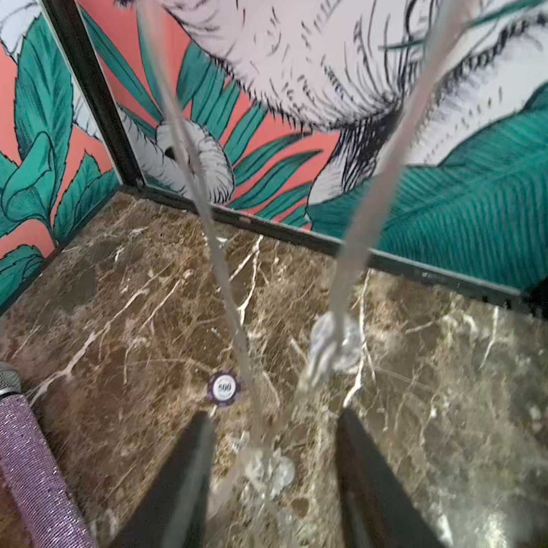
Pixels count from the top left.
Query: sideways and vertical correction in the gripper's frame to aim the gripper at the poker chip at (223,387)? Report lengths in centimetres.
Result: left by 5.8 cm / down by 25.2 cm
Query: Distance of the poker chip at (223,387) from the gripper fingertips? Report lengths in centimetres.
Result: 34.4 cm
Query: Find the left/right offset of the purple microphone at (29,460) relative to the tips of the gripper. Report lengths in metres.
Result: left by 0.242 m
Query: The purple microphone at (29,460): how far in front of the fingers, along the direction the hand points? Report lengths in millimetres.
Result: 147 mm
